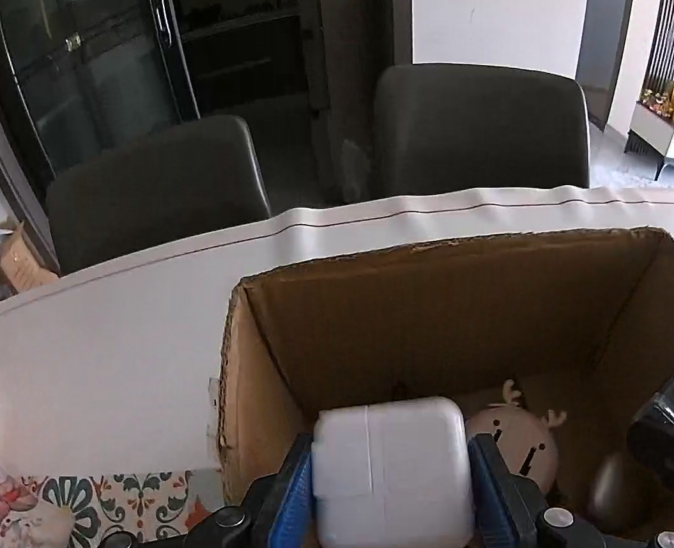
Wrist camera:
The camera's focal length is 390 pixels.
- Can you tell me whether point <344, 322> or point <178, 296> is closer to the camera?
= point <344, 322>
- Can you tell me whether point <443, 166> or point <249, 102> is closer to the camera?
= point <443, 166>
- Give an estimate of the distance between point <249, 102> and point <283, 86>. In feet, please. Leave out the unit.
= 1.0
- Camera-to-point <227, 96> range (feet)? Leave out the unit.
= 9.4
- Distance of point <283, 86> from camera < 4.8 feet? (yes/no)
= no
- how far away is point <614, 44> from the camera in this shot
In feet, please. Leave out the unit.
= 7.5
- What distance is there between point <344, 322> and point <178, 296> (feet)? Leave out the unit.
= 0.9
